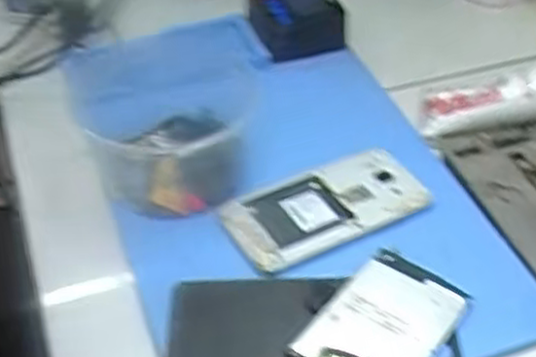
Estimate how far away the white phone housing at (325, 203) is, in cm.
48.2
